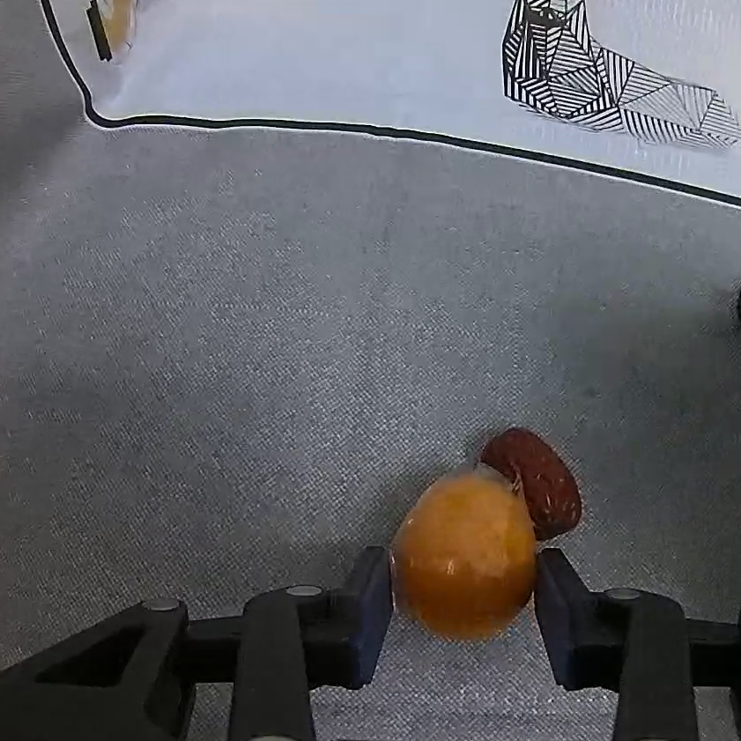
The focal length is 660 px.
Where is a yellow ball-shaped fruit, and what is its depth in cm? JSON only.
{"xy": [465, 546], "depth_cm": 13.9}
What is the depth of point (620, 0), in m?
0.28
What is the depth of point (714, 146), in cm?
27.8
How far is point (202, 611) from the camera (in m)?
0.16
